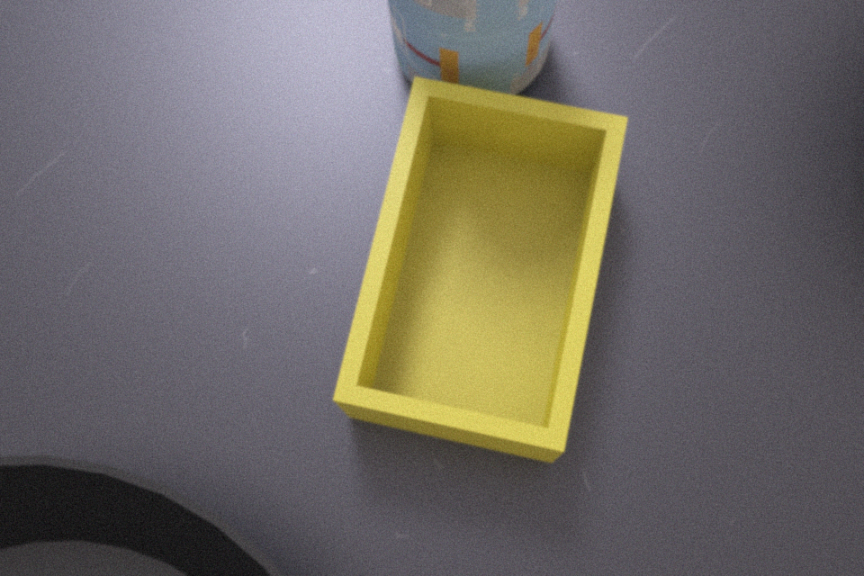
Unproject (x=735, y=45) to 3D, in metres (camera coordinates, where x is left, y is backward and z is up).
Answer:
(-0.123, -0.394, 0.098)

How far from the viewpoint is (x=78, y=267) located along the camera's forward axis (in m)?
0.38

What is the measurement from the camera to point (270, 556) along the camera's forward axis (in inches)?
13.73

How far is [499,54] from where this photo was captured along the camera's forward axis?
346 mm

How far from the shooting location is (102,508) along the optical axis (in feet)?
1.08

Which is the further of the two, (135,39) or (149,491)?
(135,39)

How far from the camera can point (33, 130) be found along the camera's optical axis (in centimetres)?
39.5

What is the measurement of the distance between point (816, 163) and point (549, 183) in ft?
0.34

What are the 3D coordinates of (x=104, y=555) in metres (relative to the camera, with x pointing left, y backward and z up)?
(0.117, -0.347, -0.096)

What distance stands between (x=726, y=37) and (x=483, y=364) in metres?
0.17

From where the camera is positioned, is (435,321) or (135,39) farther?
(135,39)

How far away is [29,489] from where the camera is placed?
0.33m

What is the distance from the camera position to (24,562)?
1.140 feet

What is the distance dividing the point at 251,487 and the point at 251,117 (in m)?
0.15

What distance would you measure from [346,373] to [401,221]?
0.197 ft

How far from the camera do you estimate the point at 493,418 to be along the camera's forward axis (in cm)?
31.4

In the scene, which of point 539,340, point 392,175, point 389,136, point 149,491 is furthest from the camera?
point 389,136

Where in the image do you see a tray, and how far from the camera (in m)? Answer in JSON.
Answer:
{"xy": [483, 270], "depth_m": 0.370}
